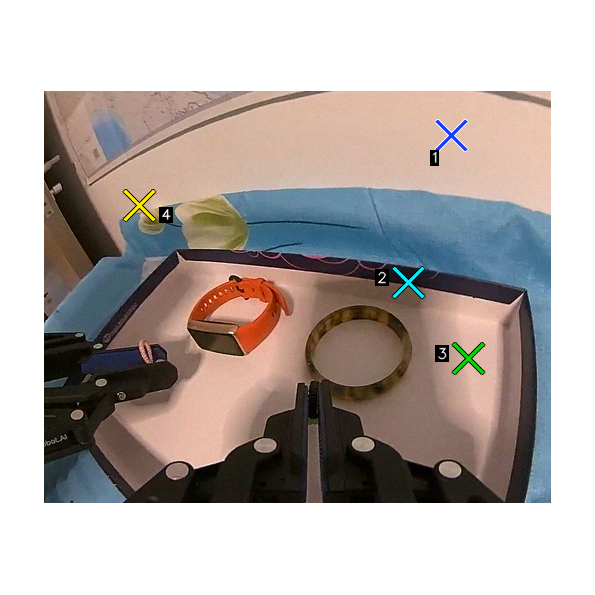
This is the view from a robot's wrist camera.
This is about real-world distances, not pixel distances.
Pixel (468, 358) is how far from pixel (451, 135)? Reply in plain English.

In the real scene, pixel (451, 135) and pixel (468, 358) are separated by 0.160 m, point to point.

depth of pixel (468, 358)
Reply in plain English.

From the viewpoint of this photo, pixel (468, 358) is 0.136 m away.

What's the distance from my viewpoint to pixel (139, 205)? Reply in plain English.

The distance between the camera and pixel (139, 205) comes out to 0.413 m.

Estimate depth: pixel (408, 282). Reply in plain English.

Seen from the camera, pixel (408, 282) lies at a depth of 0.164 m.

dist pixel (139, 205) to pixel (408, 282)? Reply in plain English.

The real-world distance between pixel (139, 205) and pixel (408, 282) is approximately 0.448 m.

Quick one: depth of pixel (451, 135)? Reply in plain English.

The distance from the camera to pixel (451, 135) is 0.161 m.

